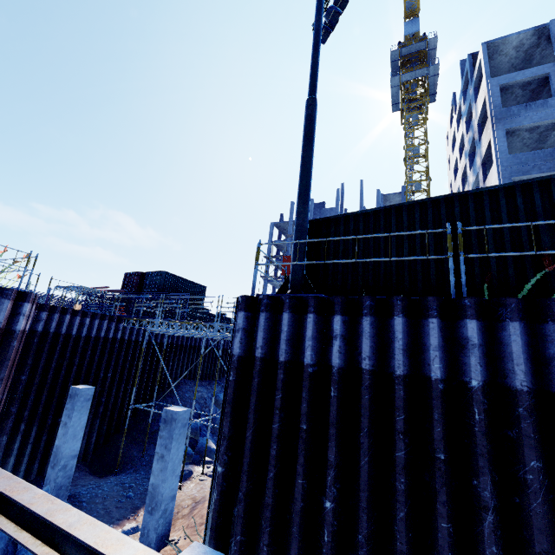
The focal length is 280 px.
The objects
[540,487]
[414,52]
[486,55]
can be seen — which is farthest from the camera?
[414,52]

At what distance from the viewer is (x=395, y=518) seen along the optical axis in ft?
12.7

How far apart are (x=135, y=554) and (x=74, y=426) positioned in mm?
10185

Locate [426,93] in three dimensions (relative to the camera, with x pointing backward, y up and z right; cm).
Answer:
(-3772, 2505, 2021)

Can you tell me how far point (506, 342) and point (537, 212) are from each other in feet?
9.60

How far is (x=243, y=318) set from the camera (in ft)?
18.8

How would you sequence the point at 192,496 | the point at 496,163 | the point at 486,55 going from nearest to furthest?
the point at 192,496, the point at 496,163, the point at 486,55

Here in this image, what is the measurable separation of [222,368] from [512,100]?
33.0m

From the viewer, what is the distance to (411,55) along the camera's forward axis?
3719cm

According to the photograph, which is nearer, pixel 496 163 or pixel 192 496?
pixel 192 496

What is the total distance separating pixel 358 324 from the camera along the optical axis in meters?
4.85

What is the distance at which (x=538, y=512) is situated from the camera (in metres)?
3.33

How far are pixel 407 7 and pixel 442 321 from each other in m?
54.4

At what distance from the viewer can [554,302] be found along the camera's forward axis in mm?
3809

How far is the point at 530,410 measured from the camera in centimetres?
362

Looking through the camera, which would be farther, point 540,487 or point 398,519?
point 398,519

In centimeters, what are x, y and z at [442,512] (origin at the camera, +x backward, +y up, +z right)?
(-368, -312, 219)

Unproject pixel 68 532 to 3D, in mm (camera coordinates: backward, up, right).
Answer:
(-3223, -2956, -2422)

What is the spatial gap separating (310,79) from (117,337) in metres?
16.0

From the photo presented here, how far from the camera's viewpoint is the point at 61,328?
13.5 m

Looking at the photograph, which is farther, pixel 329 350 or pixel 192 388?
pixel 192 388

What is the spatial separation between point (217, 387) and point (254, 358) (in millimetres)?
20135

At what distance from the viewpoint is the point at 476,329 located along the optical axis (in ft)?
13.4
